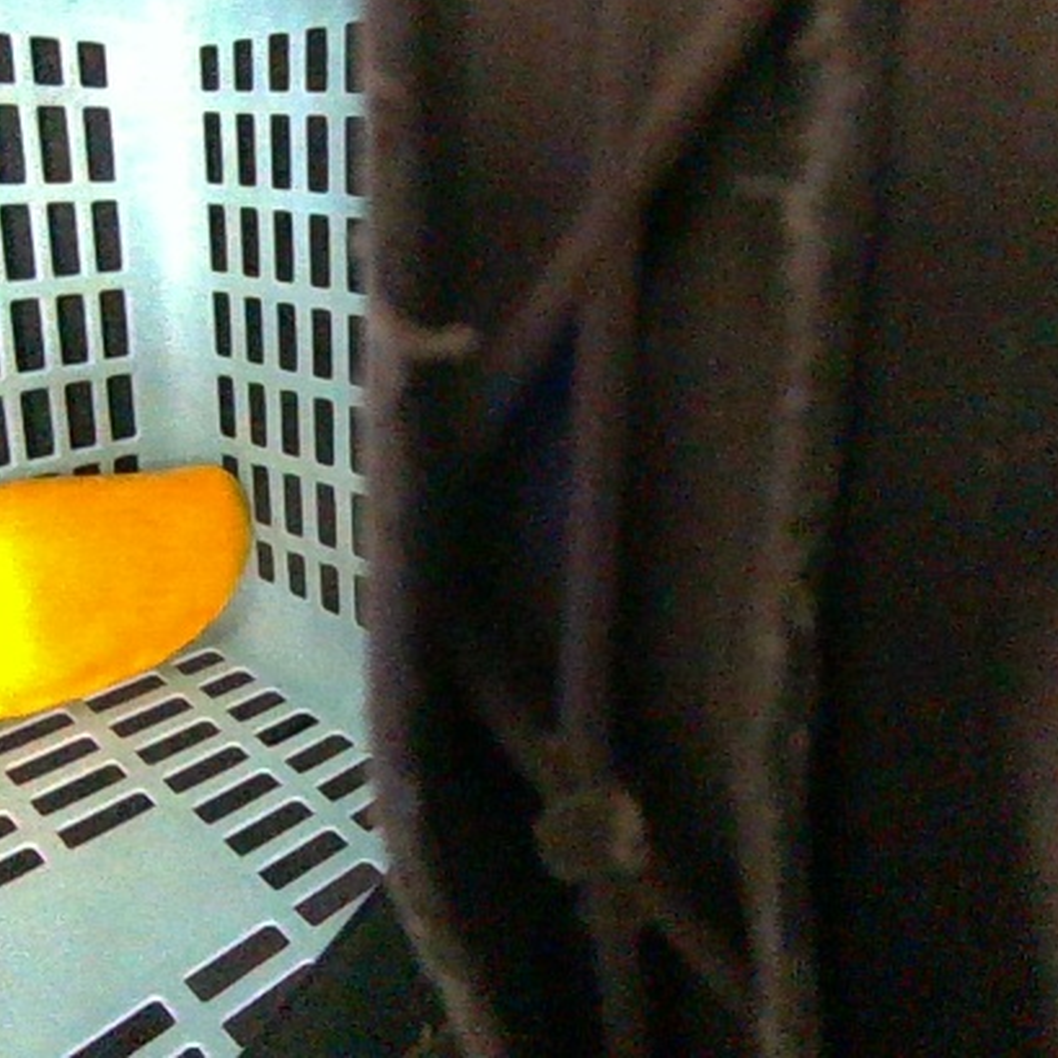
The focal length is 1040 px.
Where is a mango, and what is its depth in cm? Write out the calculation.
Pixel: (34, 596)
Endpoints: (23, 479), (57, 706)
Apparent size = √((57 − 23)² + (706 − 479)²) = 230 px
Real size ≈ 6.4 cm
Distance = focal length × real size ÷ apparent size = 1040 × 6.4 ÷ 230 = 28.9 cm
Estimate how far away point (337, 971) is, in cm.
8.5
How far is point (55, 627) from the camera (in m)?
0.279
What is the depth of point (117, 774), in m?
0.277
